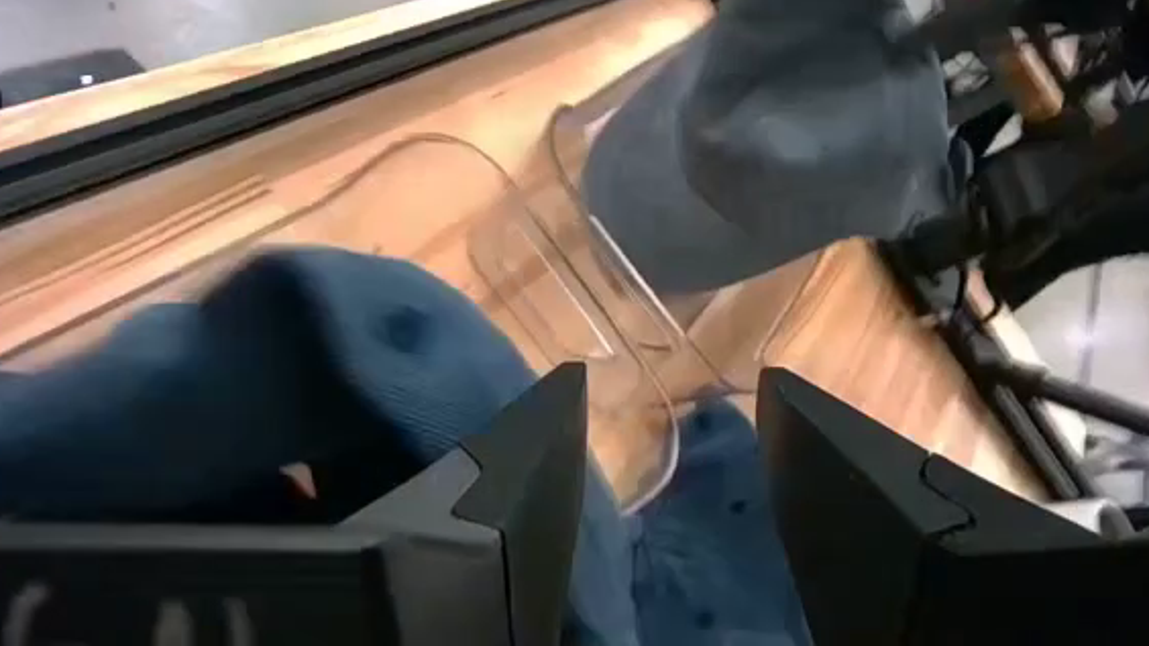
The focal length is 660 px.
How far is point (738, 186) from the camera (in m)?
0.372
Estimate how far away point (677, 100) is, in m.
0.389
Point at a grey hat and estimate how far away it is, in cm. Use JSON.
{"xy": [769, 155], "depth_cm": 35.6}
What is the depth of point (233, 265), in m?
0.291
